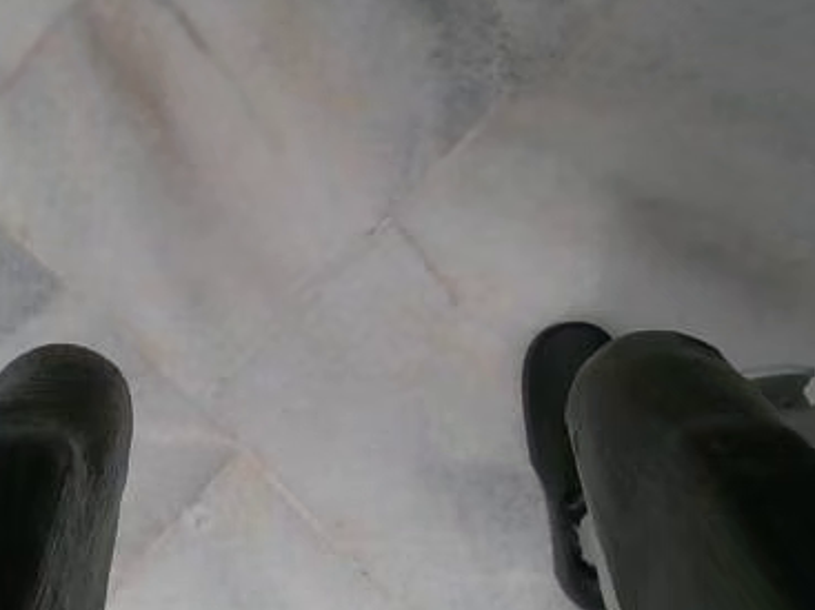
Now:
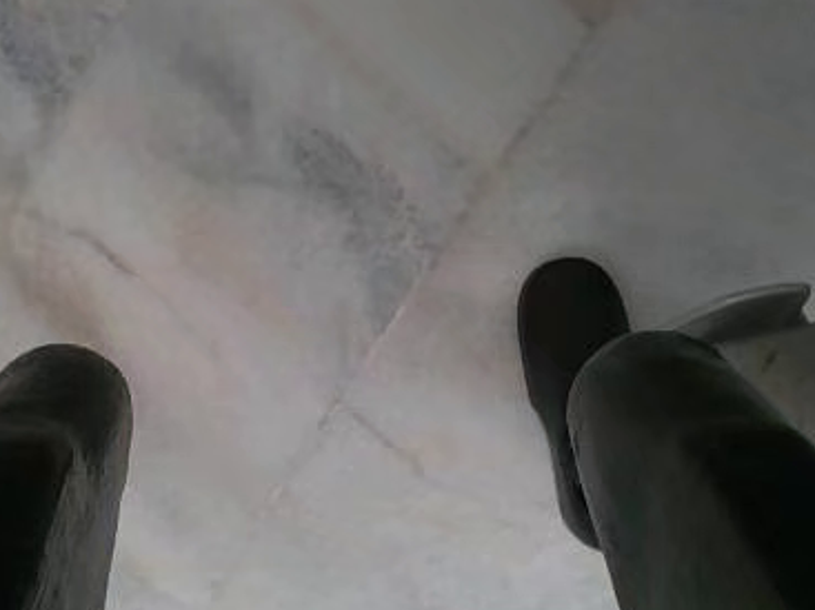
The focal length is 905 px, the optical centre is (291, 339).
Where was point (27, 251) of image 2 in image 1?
[108, 8]
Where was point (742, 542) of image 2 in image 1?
on the gripper
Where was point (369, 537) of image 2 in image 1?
[390, 359]
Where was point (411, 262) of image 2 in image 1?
[492, 90]
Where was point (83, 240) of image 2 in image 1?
[167, 7]
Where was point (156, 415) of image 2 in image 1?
[202, 198]
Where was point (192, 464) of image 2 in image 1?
[227, 253]
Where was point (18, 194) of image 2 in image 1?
out of view
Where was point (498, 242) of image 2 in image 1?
[582, 85]
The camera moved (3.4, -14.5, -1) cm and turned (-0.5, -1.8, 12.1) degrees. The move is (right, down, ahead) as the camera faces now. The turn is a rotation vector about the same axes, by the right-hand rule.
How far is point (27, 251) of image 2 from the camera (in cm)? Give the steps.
Same point in image 1: (108, 8)
Lens distortion: small
Without the rotation = (108, 8) rotated by (0.5, 1.8, -12.1) degrees = (71, 44)
Parallax in y = 44 - 251 = -207 px
Pixels from centre = 44 - 339 = -295 px
Depth = (focal length × move down - pixels from centre × move ahead) / parallax = (905 × (-14.5) - (-295) × (-1)) / (-207) = (-13122.5 - 295) / (-207) = -13417.5 / (-207) = 64.8 cm
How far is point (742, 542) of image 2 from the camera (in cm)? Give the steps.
Same point in image 1: it moves with the camera, so can't triangulate
Depth by eye ≈ 6.8 cm
